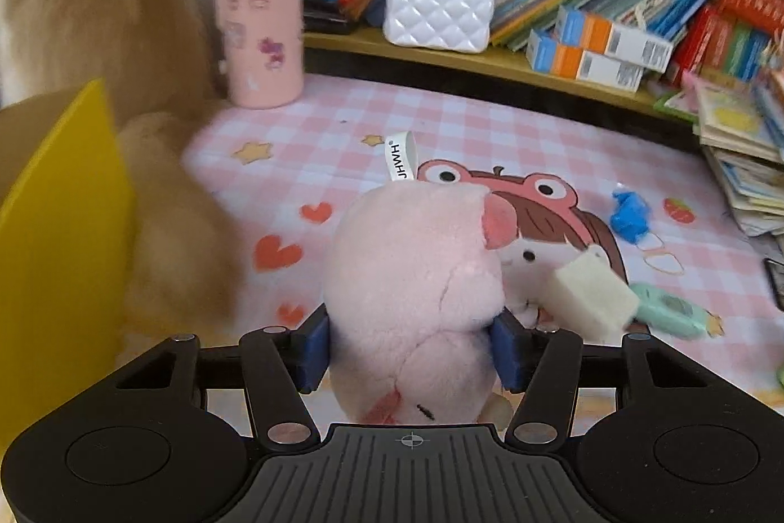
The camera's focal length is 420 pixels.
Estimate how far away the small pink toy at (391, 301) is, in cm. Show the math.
True size ≈ 5.6 cm
Opposite edges: (324, 298), (502, 308)
Size in pixels = √((502 − 324)² + (308 − 298)²) = 178 px
Distance from the camera = focal length × true size / size in pixels = 420 × 5.6 / 178 = 13.2 cm
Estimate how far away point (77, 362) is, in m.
0.14
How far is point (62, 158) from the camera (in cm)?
15.3
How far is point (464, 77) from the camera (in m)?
0.50
